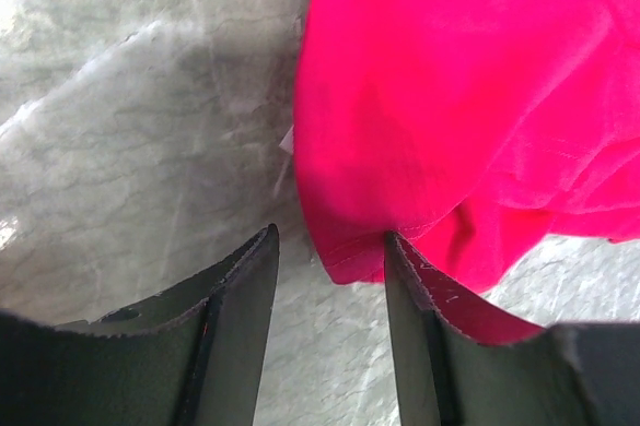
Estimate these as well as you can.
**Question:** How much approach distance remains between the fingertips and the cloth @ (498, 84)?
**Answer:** About 68 mm along the axis.

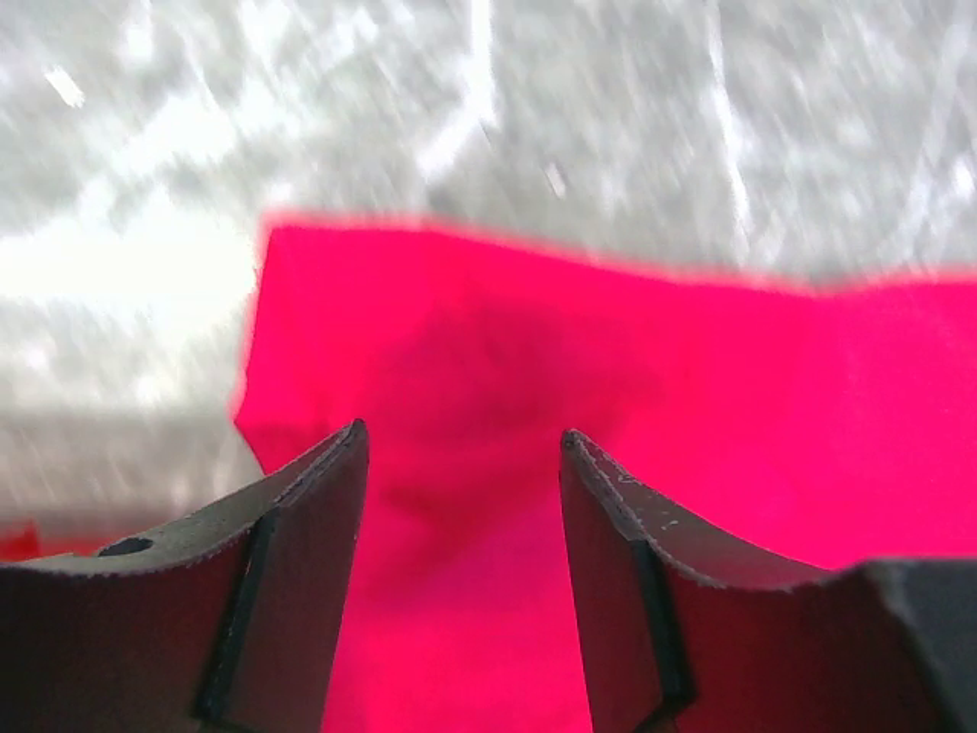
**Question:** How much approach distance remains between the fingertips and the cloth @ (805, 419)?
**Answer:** About 81 mm along the axis.

